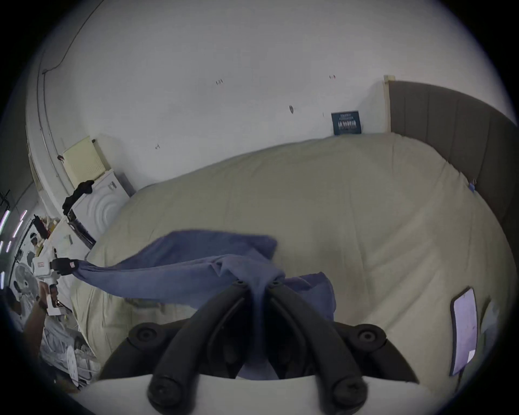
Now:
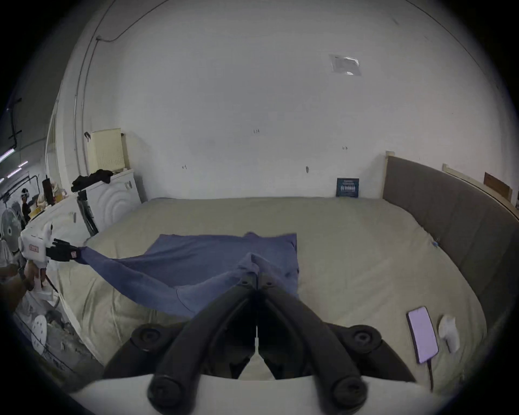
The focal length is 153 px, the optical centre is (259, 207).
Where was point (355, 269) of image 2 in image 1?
[375, 234]
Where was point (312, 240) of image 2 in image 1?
[307, 195]
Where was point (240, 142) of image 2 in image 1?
[205, 100]
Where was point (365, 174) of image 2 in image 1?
[364, 104]
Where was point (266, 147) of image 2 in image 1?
[236, 96]
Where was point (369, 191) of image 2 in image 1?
[374, 124]
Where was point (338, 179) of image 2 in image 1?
[333, 115]
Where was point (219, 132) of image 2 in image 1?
[180, 97]
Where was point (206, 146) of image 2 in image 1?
[171, 116]
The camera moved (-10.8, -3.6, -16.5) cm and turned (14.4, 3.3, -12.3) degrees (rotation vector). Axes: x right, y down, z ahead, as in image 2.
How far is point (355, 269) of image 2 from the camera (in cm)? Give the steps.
In image 1: (375, 234)
Lens distortion: too large to triangulate
Depth ≈ 39.3 cm
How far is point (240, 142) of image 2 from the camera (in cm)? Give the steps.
In image 1: (205, 100)
Lens distortion: too large to triangulate
Depth ≈ 101.9 cm
